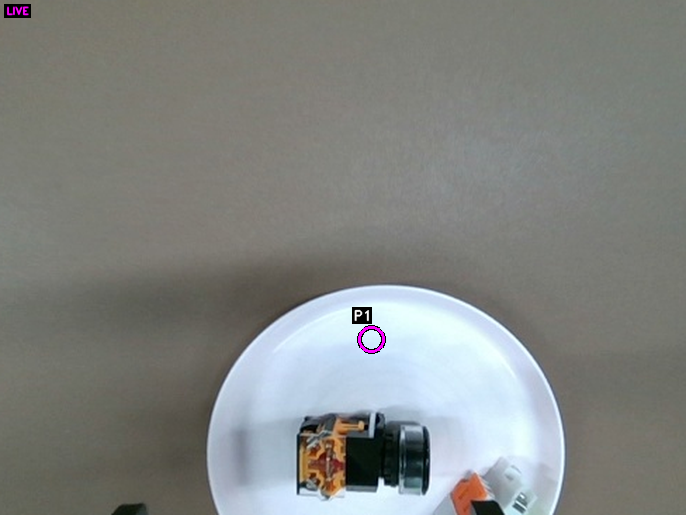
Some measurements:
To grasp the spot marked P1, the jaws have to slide right.
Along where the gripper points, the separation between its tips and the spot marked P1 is 12.9 cm.
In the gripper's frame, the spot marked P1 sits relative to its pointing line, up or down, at 3.1 cm up.
